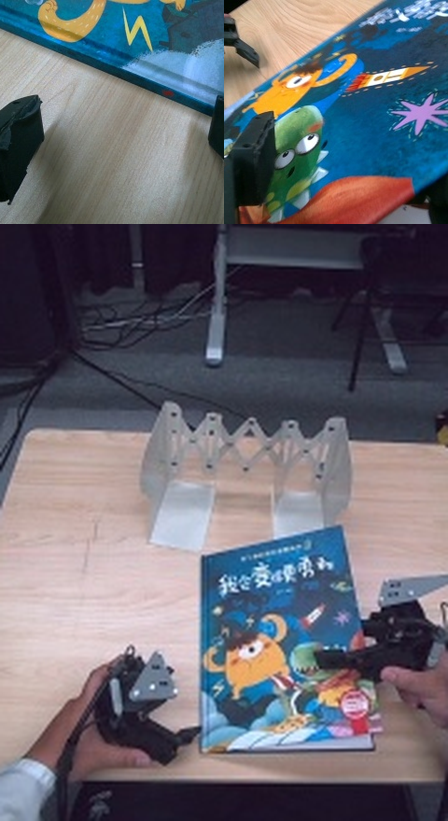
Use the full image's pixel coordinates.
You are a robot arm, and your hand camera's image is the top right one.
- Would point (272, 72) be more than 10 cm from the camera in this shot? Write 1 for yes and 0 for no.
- 1
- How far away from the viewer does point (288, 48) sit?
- Close to 27.5 cm.
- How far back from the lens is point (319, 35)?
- I'd say 27.0 cm.
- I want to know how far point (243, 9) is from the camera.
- Looks like 42.3 cm.
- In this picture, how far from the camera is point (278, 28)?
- Estimated at 31.9 cm.
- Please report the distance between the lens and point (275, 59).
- Somewhere near 26.9 cm.
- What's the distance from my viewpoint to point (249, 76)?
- It's 26.5 cm away.
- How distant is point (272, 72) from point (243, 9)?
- ~27.3 cm
